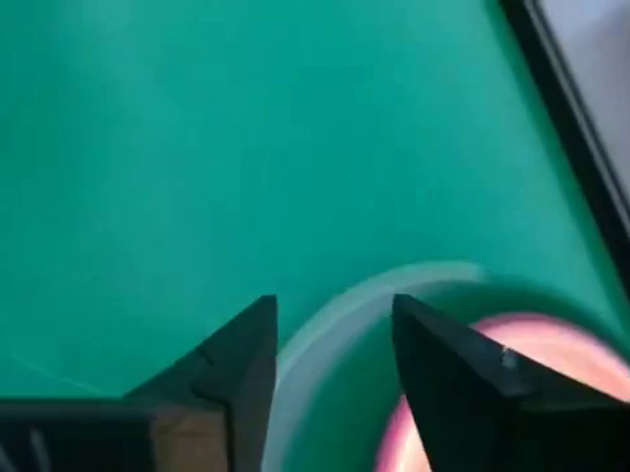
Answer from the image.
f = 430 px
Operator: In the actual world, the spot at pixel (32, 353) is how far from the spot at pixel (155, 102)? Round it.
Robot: 14cm
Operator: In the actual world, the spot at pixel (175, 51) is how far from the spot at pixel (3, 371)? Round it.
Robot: 18cm
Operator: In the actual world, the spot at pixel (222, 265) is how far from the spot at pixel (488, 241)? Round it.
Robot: 17cm
